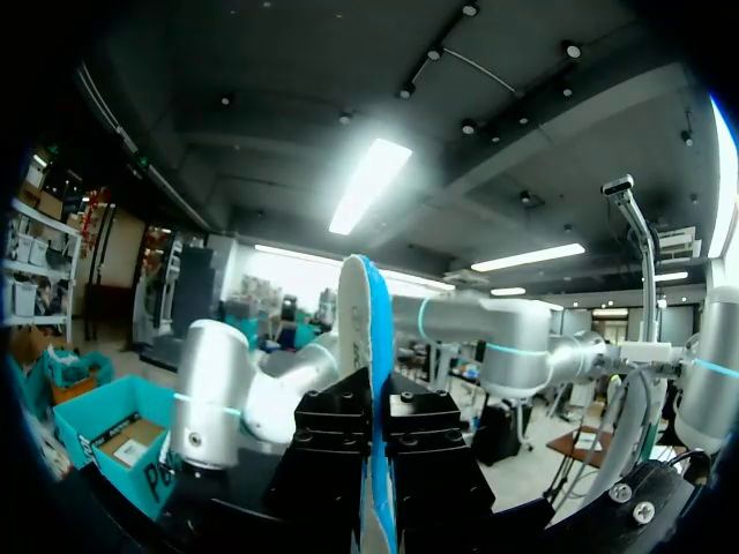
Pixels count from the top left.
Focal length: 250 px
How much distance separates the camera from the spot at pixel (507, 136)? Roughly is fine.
1.6 meters

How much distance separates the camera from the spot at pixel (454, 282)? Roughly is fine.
5.5 meters

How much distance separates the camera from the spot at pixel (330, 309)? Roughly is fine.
1.5 meters

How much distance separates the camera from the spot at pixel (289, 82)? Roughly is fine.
1.6 meters

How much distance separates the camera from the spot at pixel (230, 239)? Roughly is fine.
4.6 meters

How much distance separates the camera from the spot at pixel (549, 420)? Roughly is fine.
2.3 meters

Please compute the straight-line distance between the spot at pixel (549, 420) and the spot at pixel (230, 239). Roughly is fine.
6.7 meters

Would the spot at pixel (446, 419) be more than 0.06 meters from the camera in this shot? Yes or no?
Yes

